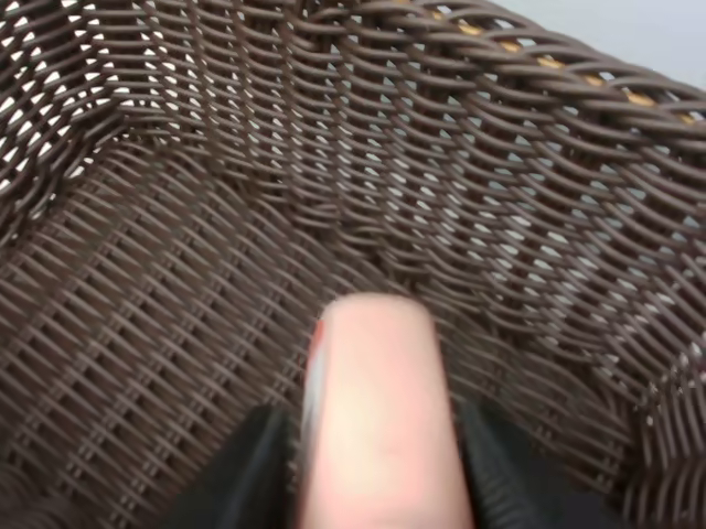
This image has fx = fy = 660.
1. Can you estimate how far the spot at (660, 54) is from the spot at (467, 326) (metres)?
Best guess: 0.172m.
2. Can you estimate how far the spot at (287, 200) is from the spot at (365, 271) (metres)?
Best guess: 0.046m.
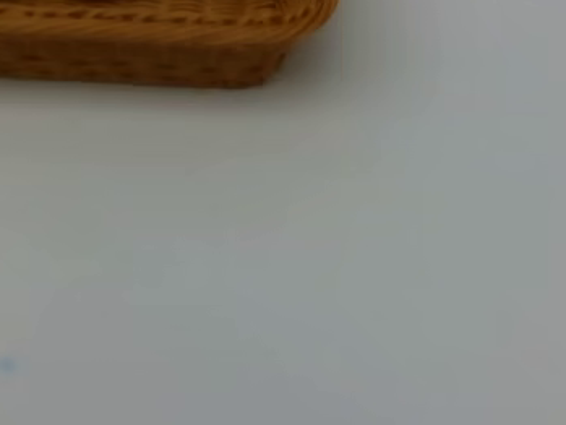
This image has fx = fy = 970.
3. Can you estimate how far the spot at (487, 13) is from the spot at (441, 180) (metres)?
Best guess: 0.147m.
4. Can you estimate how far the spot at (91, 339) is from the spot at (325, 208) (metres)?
Best guess: 0.136m.
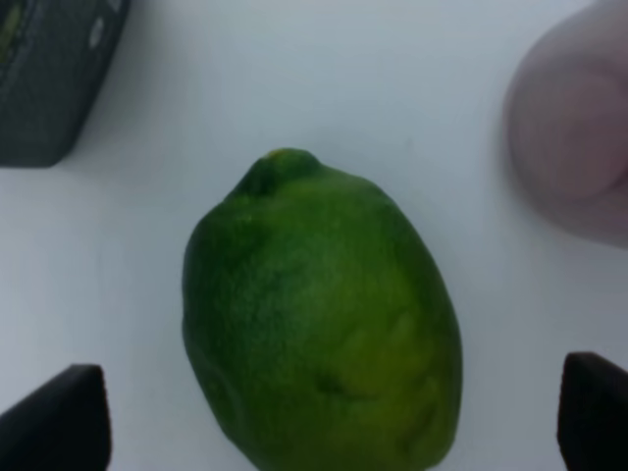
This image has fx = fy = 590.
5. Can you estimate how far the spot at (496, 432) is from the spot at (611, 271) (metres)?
Best guess: 0.065m.
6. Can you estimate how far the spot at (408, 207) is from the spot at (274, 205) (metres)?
Best guess: 0.054m.
